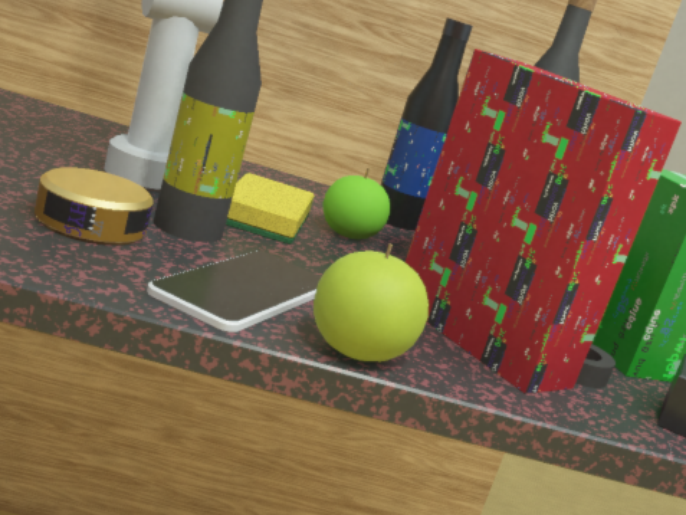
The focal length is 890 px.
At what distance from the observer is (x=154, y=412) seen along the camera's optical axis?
1.406 meters

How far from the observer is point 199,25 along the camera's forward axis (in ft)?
2.715

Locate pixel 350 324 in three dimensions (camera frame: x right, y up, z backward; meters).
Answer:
(0.005, -0.044, -0.587)

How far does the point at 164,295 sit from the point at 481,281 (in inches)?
9.41

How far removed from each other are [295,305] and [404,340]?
11.5cm

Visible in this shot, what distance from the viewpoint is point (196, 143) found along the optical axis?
0.733 meters

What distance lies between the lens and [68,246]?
0.670m

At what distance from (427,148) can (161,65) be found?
0.974 feet

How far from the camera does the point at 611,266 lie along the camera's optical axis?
643 mm

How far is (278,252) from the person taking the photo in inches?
31.27

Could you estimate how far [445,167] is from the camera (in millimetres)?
721

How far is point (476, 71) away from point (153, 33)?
311mm

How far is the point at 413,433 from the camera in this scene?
1405mm

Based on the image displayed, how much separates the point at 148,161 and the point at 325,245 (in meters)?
0.181

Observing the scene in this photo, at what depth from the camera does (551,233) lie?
2.076 ft

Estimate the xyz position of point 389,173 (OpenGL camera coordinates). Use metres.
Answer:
(0.052, 0.094, -0.991)

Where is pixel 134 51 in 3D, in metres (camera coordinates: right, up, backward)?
(-0.282, 0.280, -1.241)
